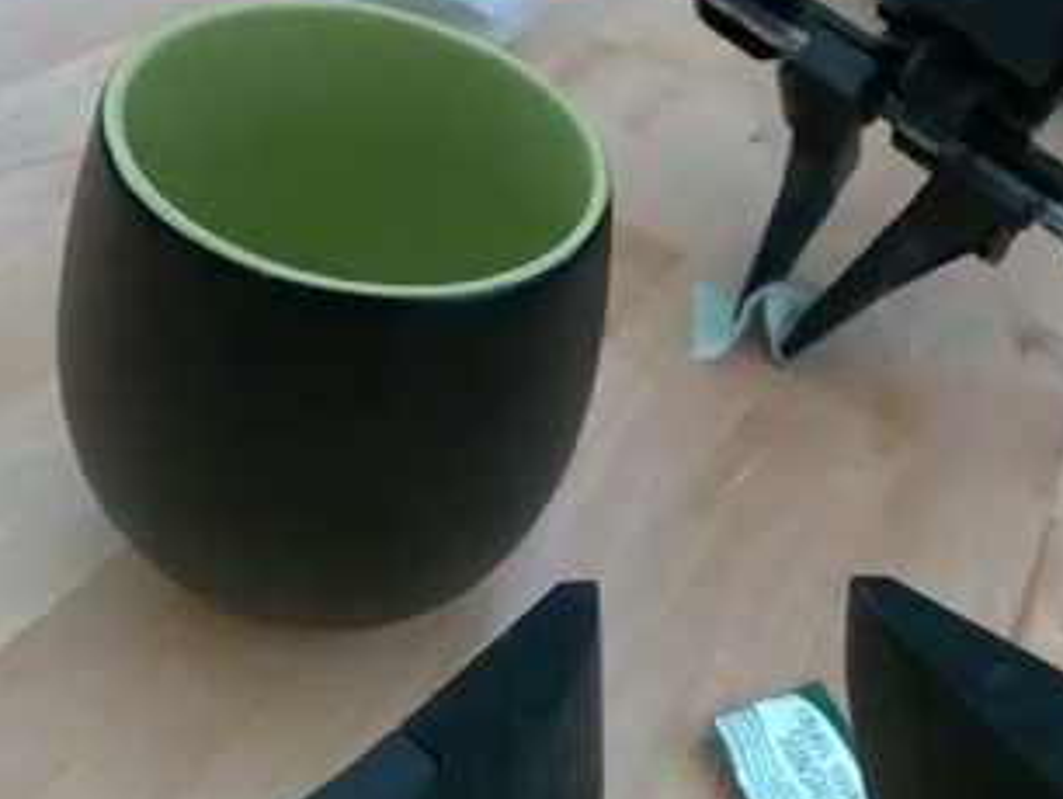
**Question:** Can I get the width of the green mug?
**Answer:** 3.6 inches

